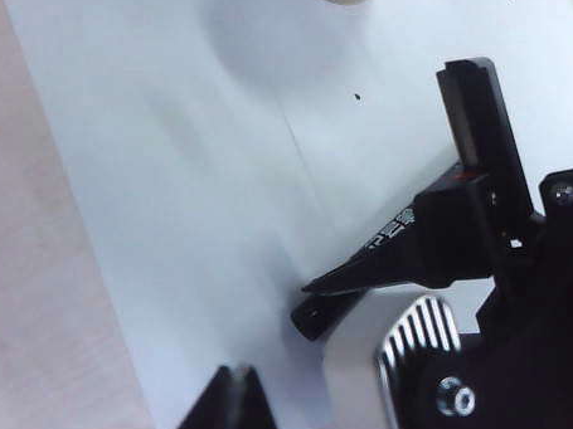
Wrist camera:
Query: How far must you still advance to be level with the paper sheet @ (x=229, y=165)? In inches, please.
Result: 6.2
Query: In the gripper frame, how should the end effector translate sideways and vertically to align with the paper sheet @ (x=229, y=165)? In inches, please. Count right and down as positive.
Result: -0.9, 1.9
